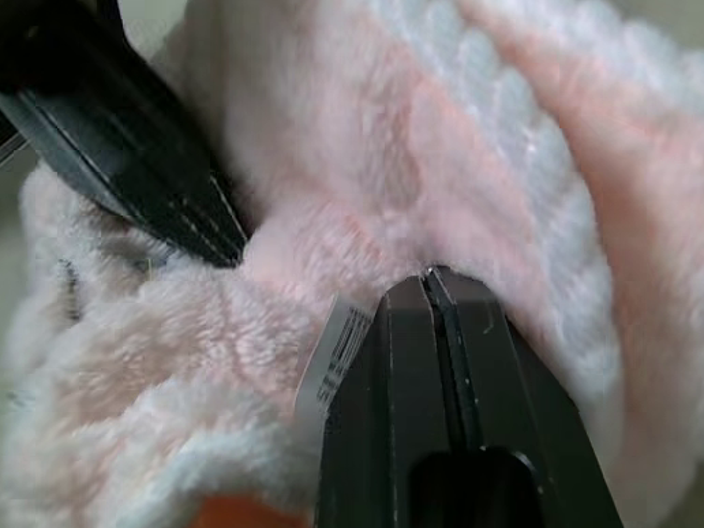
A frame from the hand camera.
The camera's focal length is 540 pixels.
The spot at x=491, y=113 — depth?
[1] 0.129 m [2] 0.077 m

2

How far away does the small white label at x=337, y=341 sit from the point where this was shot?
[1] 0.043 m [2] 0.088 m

2

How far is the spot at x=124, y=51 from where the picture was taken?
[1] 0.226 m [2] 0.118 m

2

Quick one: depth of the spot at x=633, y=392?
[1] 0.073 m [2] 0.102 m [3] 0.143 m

1

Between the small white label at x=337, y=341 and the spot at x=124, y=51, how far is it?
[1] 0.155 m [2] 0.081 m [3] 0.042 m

2

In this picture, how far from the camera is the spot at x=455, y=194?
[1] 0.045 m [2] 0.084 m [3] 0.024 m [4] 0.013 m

2

